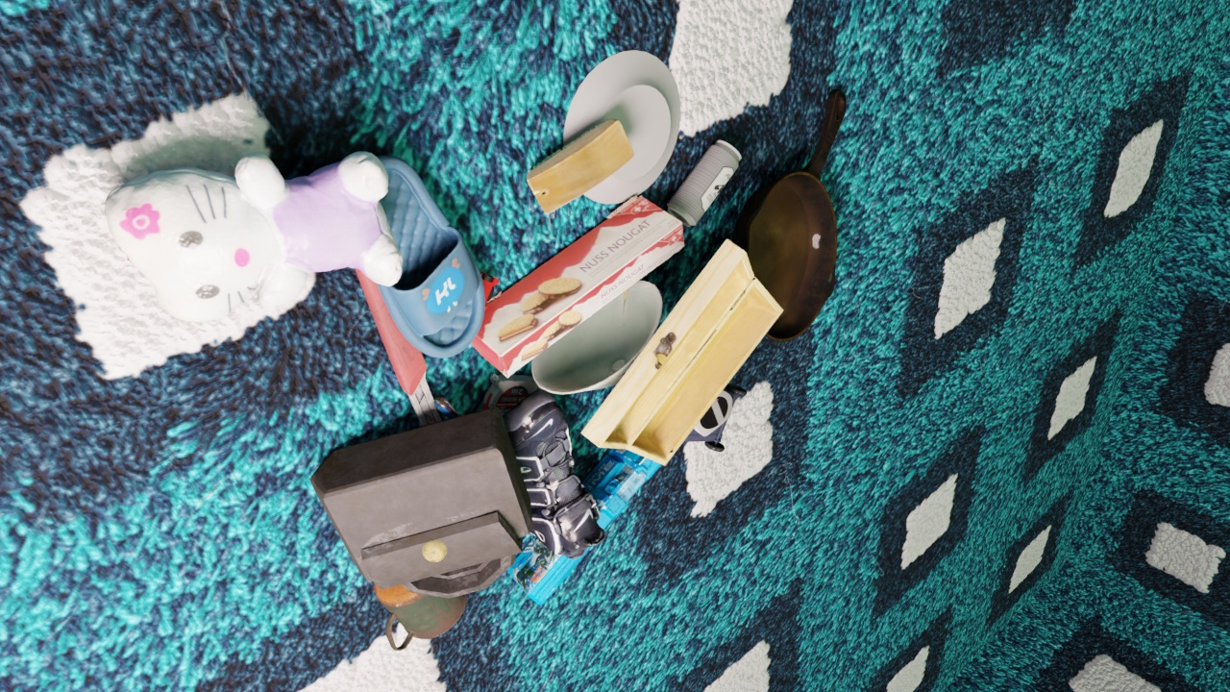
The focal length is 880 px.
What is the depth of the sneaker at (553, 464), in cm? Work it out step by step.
Edge pixels: (522, 400), (578, 557)
True span parallel to the image plane ~ 19.5 cm
Span in pixels = sqrt((578 - 522)**2 + (557 - 400)**2) = 167 px
Depth = focal length * true span / span in pixels = 880 * 19.5 / 167 = 102.8 cm
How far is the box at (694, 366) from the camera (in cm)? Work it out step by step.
Edge pixels: (747, 253), (600, 447)
True span parallel to the image plane ~ 27.7 cm
Span in pixels = sqrt((747 - 600)**2 + (447 - 253)**2) = 243 px
Depth = focal length * true span / span in pixels = 880 * 27.7 / 243 = 100.3 cm
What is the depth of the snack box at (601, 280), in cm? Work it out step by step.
Edge pixels: (480, 355), (670, 214)
True span parallel to the image plane ~ 26.7 cm
Span in pixels = sqrt((670 - 480)**2 + (355 - 214)**2) = 237 px
Depth = focal length * true span / span in pixels = 880 * 26.7 / 237 = 99.1 cm
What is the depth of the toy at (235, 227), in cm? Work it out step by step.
Edge pixels: (109, 233), (389, 184)
True span parallel to the image plane ~ 23.0 cm
Span in pixels = sqrt((389 - 109)**2 + (233 - 184)**2) = 284 px
Depth = focal length * true span / span in pixels = 880 * 23.0 / 284 = 71.3 cm
